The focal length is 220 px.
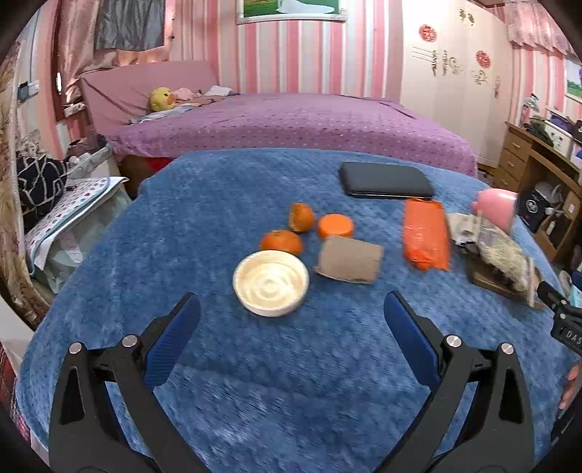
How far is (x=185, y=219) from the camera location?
264mm

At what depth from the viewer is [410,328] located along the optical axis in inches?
2.98

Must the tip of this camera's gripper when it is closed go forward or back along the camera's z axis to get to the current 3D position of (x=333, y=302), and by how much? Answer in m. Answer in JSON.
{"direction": "forward", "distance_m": 0.052}

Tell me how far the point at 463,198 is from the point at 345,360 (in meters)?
0.35

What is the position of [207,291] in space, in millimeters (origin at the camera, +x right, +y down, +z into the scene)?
(-75, 53, 187)

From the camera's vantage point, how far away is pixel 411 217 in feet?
0.88

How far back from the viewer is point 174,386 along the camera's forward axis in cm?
11.2

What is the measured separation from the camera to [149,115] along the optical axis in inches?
49.50

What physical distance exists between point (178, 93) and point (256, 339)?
2208 mm

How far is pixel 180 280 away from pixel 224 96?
105.91 inches

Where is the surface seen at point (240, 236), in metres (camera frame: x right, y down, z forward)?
(-0.055, 0.005, 0.246)

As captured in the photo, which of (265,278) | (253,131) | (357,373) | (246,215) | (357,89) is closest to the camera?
(357,373)

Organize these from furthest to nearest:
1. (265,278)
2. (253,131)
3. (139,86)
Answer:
(139,86)
(253,131)
(265,278)

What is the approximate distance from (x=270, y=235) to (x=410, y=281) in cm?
14.8

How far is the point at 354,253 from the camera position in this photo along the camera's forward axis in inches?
7.72

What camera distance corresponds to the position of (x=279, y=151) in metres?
0.41

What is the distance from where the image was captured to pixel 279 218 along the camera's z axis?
27.1cm

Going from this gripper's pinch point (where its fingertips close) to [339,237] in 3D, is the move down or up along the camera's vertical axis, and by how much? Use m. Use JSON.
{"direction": "up", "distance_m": 0.030}

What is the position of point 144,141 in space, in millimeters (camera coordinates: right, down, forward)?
(-801, -496, 973)

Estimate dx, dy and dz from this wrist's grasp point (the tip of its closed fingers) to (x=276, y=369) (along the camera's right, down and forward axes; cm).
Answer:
(-0.9, 6.2, 0.6)

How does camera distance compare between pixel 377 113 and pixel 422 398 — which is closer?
pixel 422 398

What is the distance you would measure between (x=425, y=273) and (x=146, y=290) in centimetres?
28.1

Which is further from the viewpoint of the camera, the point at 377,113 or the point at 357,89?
the point at 357,89

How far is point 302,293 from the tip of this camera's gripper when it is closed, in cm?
4.7

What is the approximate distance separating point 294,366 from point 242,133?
3.167 ft

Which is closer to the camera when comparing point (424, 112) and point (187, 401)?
point (187, 401)

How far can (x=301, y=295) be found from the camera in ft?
0.57
